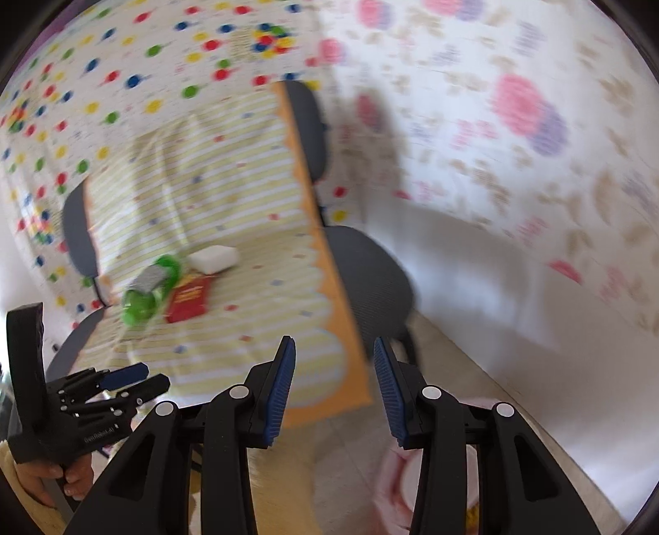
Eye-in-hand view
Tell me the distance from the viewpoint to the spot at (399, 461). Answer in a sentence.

It's about 29.4 centimeters away.

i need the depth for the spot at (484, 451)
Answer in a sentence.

The depth is 5.4 centimeters.

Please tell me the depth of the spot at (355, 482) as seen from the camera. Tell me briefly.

Around 45.0 centimeters.

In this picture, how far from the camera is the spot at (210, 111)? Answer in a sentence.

The depth is 44.8 centimeters.

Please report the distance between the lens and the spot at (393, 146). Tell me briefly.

Somewhere near 64.3 centimeters.

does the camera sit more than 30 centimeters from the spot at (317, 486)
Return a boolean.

True

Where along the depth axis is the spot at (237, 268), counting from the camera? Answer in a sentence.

I'd estimate 46.3 centimeters.

